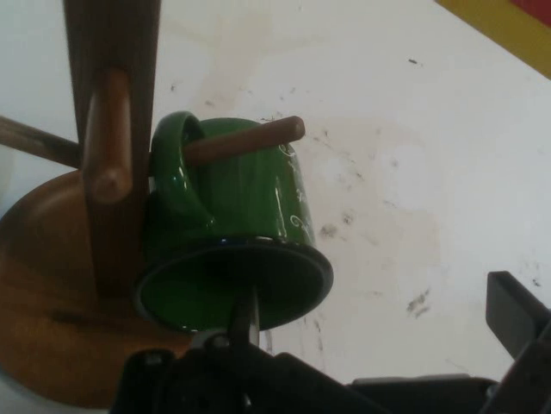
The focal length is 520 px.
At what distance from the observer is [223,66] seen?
428 mm

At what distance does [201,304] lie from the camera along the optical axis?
0.269 m

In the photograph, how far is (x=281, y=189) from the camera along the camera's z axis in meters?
0.230

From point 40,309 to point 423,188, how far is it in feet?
0.946

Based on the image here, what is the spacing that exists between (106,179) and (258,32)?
0.387 meters

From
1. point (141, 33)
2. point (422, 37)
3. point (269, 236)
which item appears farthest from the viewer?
point (422, 37)

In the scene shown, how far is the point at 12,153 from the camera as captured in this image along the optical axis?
0.345 meters

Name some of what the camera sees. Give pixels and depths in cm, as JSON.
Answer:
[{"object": "mug", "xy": [233, 208], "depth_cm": 21.1}]

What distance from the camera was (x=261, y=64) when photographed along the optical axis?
0.440m

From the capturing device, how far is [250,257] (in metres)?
0.275

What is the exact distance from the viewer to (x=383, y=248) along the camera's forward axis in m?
0.382

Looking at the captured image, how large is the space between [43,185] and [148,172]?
13.9 centimetres

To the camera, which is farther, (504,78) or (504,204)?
(504,78)

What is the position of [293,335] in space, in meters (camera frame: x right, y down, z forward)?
(0.011, 0.082, 0.333)

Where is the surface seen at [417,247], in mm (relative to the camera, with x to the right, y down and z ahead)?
(106, 30, 390)

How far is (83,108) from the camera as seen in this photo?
158mm

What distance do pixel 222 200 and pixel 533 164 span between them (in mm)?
357

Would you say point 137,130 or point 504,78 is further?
point 504,78
